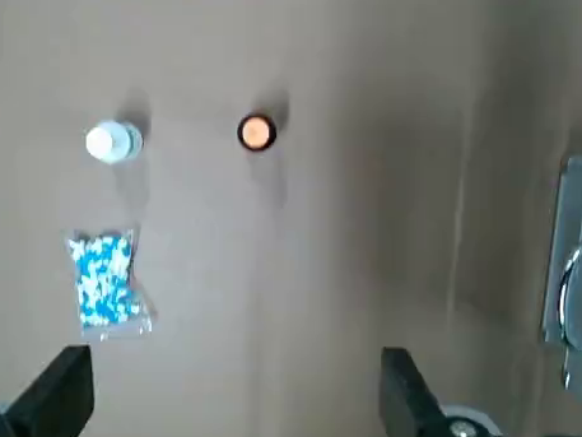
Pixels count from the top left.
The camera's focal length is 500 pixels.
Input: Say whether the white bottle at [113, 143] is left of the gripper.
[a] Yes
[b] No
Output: a
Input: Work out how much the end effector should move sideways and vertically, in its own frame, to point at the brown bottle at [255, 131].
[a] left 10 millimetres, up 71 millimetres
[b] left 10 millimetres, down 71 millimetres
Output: a
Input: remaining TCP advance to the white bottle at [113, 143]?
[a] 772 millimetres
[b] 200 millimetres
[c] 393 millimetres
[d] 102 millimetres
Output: c
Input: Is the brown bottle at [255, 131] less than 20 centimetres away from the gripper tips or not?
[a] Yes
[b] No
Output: b
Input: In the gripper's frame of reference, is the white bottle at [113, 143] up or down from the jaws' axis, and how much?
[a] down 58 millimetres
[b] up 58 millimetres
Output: b
